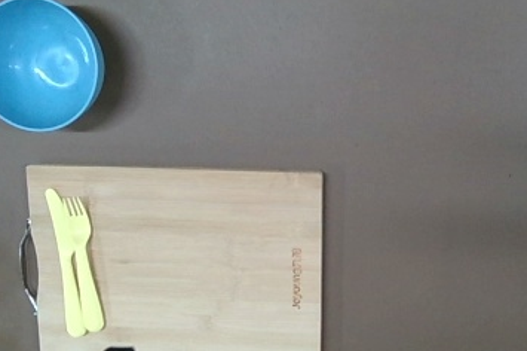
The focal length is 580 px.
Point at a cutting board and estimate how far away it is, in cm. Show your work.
Position in the image: (205, 256)
Opposite edges: (39, 268), (321, 275)
Size in pixels = √((321 - 39)² + (275 - 268)²) = 282 px
True size ≈ 32.4 cm
Distance = focal length · true size / size in pixels = 580 · 32.4 / 282 = 66.6 cm
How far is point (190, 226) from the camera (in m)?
0.635
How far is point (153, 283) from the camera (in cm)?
64.9
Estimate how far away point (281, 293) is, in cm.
64.3
